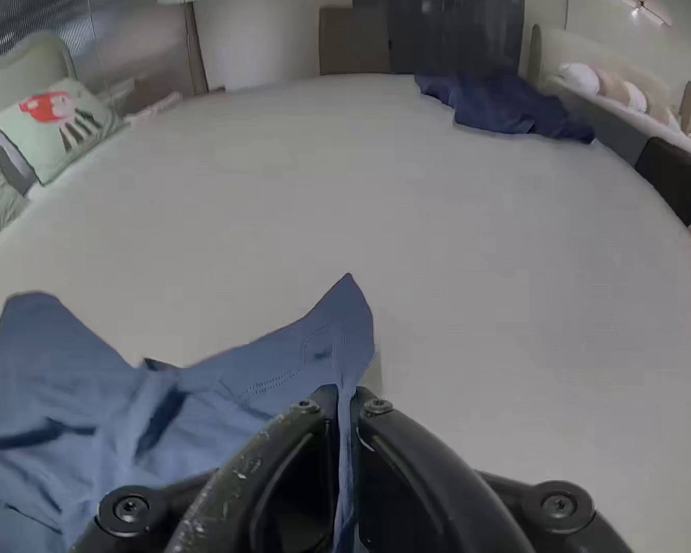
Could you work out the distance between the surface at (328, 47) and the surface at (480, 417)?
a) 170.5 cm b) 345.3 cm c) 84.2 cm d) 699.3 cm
a
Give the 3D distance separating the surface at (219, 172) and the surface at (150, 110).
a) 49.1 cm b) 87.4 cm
b
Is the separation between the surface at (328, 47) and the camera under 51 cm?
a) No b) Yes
a
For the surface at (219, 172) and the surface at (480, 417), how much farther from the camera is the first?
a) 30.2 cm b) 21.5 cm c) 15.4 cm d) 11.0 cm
b
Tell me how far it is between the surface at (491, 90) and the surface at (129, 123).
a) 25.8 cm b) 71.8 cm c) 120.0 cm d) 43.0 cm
c
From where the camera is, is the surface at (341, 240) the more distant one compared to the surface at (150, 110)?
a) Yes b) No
b
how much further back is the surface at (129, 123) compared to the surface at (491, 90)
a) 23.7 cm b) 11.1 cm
a
